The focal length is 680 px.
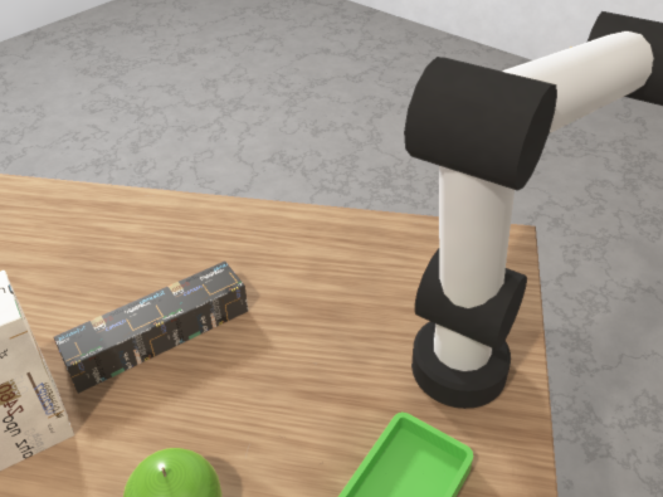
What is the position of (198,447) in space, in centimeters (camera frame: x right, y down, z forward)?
(-12.1, 18.0, 62.5)

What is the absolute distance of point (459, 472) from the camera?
0.582m

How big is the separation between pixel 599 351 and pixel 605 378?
8.4 cm

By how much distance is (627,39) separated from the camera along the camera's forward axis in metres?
0.567

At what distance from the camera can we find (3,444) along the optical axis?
591 mm

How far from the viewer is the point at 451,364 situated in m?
0.640

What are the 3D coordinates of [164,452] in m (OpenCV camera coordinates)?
(-0.133, 0.162, 0.548)

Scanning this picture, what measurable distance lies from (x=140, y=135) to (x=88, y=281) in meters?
1.959

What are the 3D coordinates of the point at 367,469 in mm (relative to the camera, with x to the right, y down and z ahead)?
(31, 189, 595)

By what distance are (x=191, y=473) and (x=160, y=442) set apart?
10.8cm

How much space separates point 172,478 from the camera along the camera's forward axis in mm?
525

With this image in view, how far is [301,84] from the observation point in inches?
113.88

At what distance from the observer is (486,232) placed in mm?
497

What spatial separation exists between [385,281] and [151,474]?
1.136 ft

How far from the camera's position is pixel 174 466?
0.533 meters

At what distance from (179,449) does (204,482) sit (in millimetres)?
37

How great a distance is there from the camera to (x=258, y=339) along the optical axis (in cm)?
71.6
